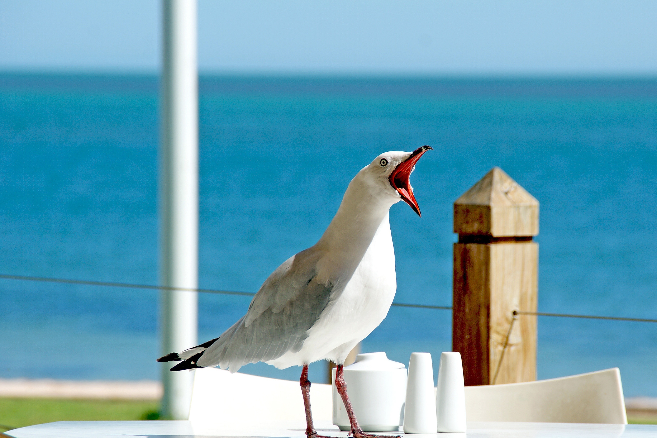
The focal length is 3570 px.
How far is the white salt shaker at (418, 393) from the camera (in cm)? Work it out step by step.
Edge pixels: (420, 352), (420, 433)
Actual size ≈ 10.5 cm
Size in the image = 433 - 352 = 81 px
Depth = focal length * actual size / size in the image = 3570 * 10.5 / 81 = 462.8 cm
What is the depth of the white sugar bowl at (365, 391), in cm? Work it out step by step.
Edge pixels: (369, 353), (369, 431)
Actual size ≈ 10.3 cm
Size in the image = 431 - 353 = 78 px
Depth = focal length * actual size / size in the image = 3570 * 10.3 / 78 = 471.4 cm
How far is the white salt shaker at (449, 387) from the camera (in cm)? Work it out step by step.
Edge pixels: (448, 351), (452, 432)
Actual size ≈ 10.5 cm
Size in the image = sqrt((452 - 448)^2 + (432 - 351)^2) = 81 px
Depth = focal length * actual size / size in the image = 3570 * 10.5 / 81 = 462.8 cm
